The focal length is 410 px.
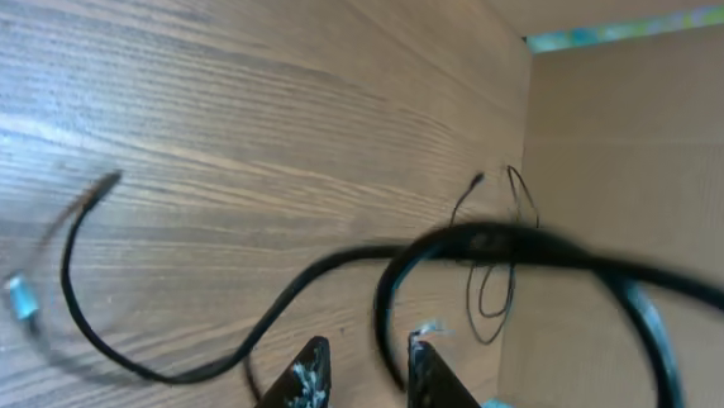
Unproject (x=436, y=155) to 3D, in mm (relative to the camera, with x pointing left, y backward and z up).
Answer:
(-122, -673, 79)

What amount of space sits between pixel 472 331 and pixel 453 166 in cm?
34.4

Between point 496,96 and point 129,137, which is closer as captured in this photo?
point 129,137

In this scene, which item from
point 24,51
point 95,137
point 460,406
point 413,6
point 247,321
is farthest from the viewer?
point 413,6

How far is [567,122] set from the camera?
2.909 feet

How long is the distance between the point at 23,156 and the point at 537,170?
0.893 m

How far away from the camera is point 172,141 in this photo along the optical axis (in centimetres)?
36.7

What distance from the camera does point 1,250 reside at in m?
0.288

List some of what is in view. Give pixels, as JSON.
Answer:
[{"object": "cable", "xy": [179, 378]}]

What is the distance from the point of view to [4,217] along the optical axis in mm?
288

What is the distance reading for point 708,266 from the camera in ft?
2.299

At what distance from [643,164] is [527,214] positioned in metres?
0.248

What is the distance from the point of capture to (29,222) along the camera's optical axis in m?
0.297

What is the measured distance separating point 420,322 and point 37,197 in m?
0.538

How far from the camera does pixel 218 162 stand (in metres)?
0.399

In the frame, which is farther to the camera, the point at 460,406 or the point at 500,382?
the point at 500,382

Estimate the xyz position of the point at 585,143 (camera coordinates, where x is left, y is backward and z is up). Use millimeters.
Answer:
(-475, -858, 128)

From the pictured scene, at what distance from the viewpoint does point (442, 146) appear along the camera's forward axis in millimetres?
687
